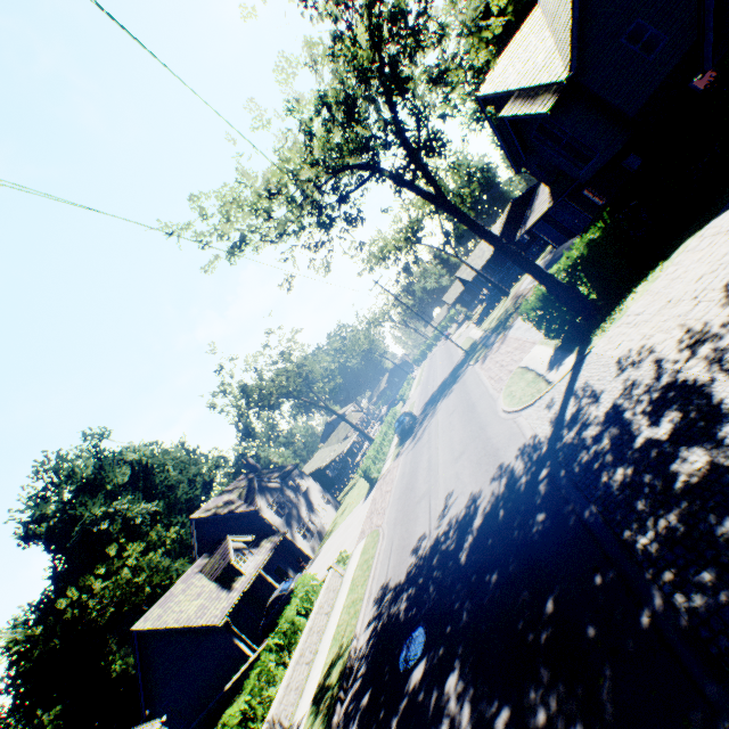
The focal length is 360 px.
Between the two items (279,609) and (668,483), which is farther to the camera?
(279,609)

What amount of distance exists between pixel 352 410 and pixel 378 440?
31.4m

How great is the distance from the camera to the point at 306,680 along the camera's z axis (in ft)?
44.8

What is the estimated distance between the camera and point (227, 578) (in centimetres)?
2822

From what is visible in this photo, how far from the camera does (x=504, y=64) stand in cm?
2083

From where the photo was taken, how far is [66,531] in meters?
49.0

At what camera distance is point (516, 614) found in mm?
6965

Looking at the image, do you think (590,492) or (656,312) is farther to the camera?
(656,312)

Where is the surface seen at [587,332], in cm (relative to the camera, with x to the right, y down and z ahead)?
(836, -122, 1368)

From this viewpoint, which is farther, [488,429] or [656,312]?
[488,429]

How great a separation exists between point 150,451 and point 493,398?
63.7 m

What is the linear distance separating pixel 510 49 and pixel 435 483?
24.5 metres

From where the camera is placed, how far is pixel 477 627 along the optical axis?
7.67m

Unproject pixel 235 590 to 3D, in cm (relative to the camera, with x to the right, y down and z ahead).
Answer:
(-937, 1638, 2641)

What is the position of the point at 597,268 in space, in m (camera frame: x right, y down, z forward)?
(9.07, -3.75, 14.20)

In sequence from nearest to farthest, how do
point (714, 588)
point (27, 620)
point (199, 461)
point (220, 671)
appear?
point (714, 588)
point (220, 671)
point (27, 620)
point (199, 461)

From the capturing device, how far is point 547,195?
28.0 metres

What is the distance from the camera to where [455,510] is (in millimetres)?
12844

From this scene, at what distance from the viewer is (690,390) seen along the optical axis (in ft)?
23.2

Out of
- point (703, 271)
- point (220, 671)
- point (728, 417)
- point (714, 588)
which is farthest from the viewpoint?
point (220, 671)

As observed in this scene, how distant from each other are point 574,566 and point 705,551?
7.24 feet

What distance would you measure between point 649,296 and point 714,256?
1863mm

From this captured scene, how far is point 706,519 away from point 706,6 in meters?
13.0
